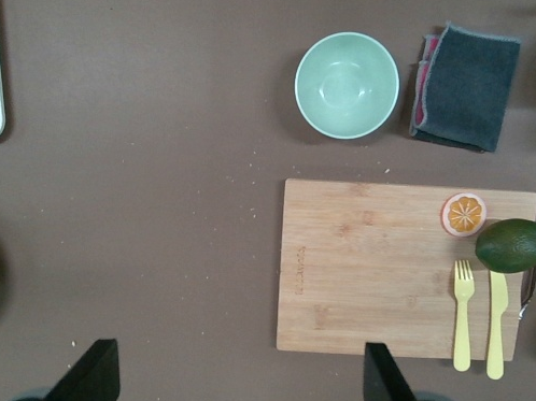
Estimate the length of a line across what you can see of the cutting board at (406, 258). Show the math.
Physical span ≈ 23.7 cm
Endpoints: (401, 356), (411, 186)
Span in the image = √((411 - 401)² + (356 - 186)²) = 170 px
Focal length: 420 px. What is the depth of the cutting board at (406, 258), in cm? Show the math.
Distance = focal length × physical span / span in the image = 420 × 23.7 / 170 = 58.6 cm
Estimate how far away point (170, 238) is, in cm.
56.5
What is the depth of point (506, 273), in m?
0.503
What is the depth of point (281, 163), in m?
0.545
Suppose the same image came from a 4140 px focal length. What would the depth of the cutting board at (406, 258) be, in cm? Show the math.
Distance = focal length × physical span / span in the image = 4140 × 23.7 / 170 = 577.2 cm
